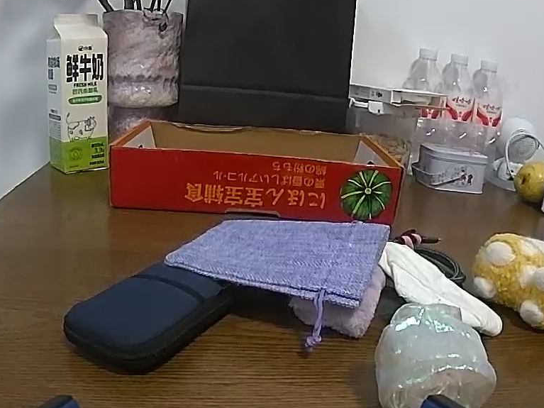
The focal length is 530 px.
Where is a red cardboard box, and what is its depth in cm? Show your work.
Pixel: (164, 166)
Edge pixels: (110, 162), (400, 181)
Size in pixels = √((400 - 110)² + (181 - 162)²) = 291 px
Physical size ≈ 31.7 cm
Depth = focal length × physical size / size in pixels = 530 × 31.7 / 291 = 57.7 cm
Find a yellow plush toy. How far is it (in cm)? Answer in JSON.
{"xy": [519, 272], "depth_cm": 37.9}
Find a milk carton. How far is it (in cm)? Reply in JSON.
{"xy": [77, 47], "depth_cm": 66.3}
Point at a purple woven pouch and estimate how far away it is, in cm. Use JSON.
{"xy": [322, 262], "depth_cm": 35.1}
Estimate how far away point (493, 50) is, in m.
0.839
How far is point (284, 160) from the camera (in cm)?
55.2
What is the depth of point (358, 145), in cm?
75.9
